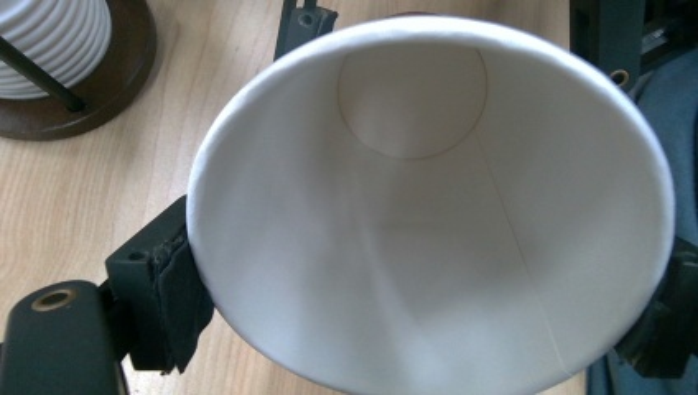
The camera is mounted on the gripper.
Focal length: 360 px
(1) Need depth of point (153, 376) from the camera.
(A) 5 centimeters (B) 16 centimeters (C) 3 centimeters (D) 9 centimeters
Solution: B
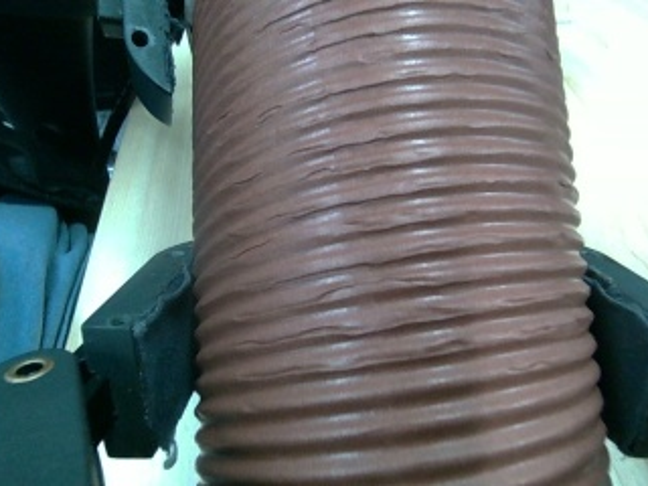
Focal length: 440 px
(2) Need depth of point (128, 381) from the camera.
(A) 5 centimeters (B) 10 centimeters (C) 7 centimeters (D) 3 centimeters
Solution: C
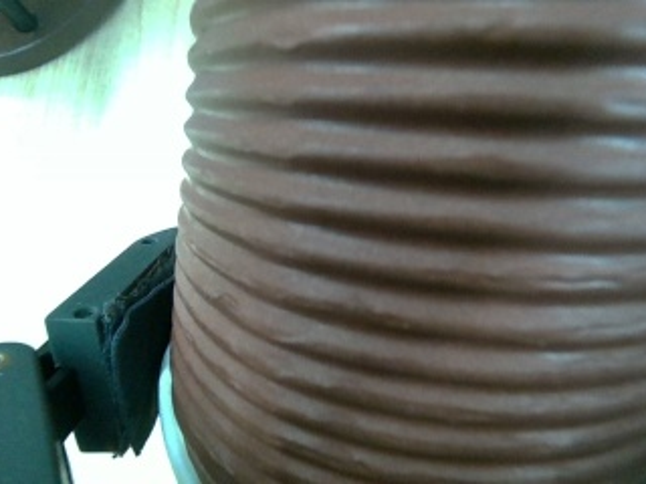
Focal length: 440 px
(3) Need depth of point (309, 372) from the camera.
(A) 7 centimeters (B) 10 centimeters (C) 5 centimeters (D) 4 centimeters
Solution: C
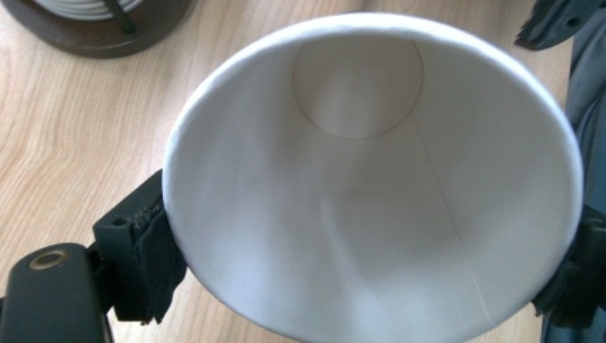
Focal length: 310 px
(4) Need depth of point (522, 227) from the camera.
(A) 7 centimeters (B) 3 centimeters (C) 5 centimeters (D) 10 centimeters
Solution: A
